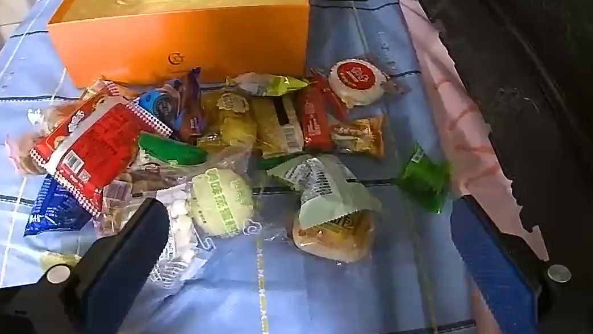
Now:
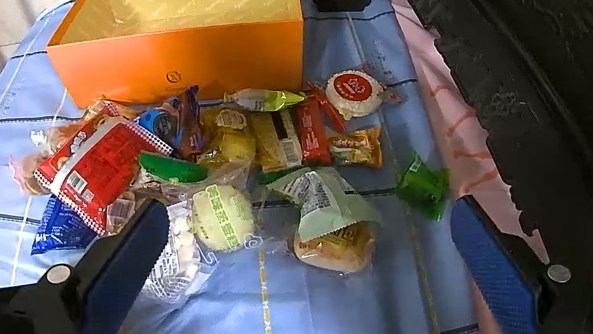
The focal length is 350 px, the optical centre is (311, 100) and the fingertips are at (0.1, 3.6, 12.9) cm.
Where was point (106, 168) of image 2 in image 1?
[104, 149]
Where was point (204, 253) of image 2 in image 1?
[202, 238]
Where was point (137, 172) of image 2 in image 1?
[136, 154]
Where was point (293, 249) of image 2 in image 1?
[292, 237]
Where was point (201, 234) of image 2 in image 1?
[199, 218]
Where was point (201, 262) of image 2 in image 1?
[198, 247]
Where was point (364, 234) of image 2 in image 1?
[364, 223]
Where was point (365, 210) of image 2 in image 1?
[366, 199]
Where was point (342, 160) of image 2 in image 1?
[343, 148]
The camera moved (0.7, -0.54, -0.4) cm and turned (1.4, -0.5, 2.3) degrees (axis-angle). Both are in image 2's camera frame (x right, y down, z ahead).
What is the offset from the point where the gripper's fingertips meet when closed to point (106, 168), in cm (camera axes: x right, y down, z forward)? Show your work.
Match in image 1: (104, 149)
Lens distortion: too large to triangulate
Estimated depth ≈ 28.7 cm
Right of the camera ≈ -19.4 cm
Down from the camera ≈ 6.5 cm
Offset = (right, down, depth) - fingertips = (-19.4, 6.5, 28.7) - (0.1, 3.6, 12.9) = (-19.5, 2.9, 15.8) cm
Between the fingers? no
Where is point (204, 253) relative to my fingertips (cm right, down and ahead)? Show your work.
Match in image 1: (202, 238)
Lens distortion: too large to triangulate
Estimated depth ≈ 27.1 cm
Right of the camera ≈ -9.1 cm
Down from the camera ≈ 13.1 cm
Offset = (right, down, depth) - fingertips = (-9.1, 13.1, 27.1) - (0.1, 3.6, 12.9) = (-9.2, 9.5, 14.2) cm
Between the fingers? no
